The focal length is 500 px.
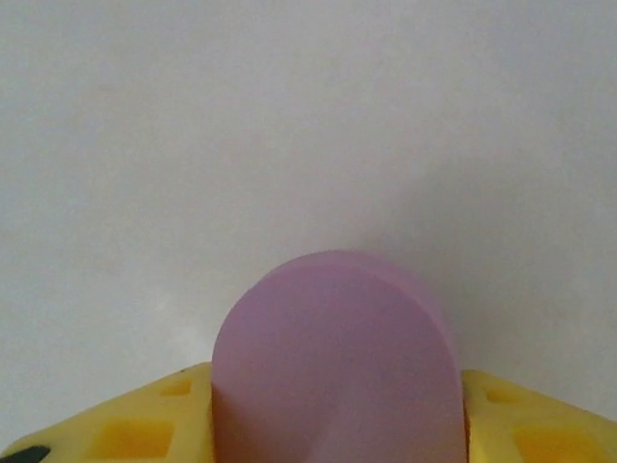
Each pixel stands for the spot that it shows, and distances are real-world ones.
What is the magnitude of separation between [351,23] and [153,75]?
0.173ft

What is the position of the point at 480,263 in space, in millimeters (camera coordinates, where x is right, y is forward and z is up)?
(38, 107, -7)

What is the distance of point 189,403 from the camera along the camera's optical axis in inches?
3.08

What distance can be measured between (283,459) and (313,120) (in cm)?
7.3

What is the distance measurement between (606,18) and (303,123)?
6.9 cm

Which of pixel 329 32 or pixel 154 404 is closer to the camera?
pixel 154 404

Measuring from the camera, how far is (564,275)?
103mm

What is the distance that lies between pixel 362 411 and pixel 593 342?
0.061 meters

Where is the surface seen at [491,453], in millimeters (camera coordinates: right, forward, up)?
(23, 62, -28)

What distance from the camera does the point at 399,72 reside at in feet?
0.361

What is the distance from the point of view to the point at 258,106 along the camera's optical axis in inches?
4.73

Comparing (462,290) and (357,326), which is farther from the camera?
(462,290)

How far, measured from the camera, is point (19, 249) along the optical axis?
142mm

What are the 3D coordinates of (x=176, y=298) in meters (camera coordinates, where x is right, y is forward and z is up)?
(-0.034, 0.129, -0.017)

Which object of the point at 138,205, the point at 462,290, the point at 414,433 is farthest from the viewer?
the point at 138,205

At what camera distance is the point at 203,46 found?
0.404 feet

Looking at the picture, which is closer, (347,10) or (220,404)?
(220,404)

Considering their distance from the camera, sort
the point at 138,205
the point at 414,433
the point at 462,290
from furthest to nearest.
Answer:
1. the point at 138,205
2. the point at 462,290
3. the point at 414,433

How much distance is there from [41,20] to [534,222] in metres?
0.138

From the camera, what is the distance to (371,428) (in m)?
0.072

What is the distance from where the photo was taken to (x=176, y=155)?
0.417 ft

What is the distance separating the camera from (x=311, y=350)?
0.074 meters

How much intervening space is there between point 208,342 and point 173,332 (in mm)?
10
